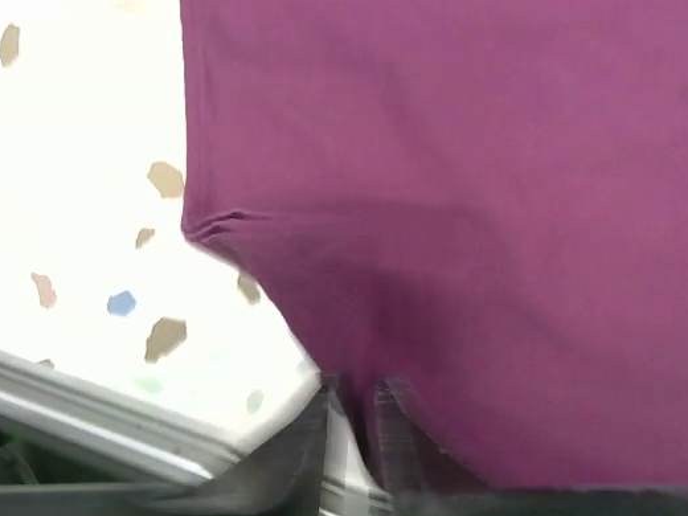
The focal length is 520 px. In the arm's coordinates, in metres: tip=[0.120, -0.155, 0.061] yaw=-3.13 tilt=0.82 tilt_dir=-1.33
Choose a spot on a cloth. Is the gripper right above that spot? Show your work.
Cloth: at (512, 195)
Going straight down, the gripper lands at: (392, 359)
Offset right in the image: about 0.043 m
Offset up in the image: about 0.060 m
Image right, in the arm's axes = (cos(yaw), sin(yaw)) = (cos(-3.13), sin(-3.13)) = (-1.000, -0.012)
Image up, in the arm's axes = (-sin(yaw), cos(yaw)) = (0.012, -1.000)
Move = offset right * image right + offset up * image up = 0.043 * (-1.000, -0.012) + 0.060 * (0.012, -1.000) = (-0.042, -0.061) m
Goal = tip + move = (0.120, -0.155) + (-0.042, -0.061) = (0.078, -0.216) m
Distance to move = sqrt((-0.042)^2 + (-0.061)^2) = 0.074 m
Lined up (within 0.02 m)? 0.074 >= 0.02, so no
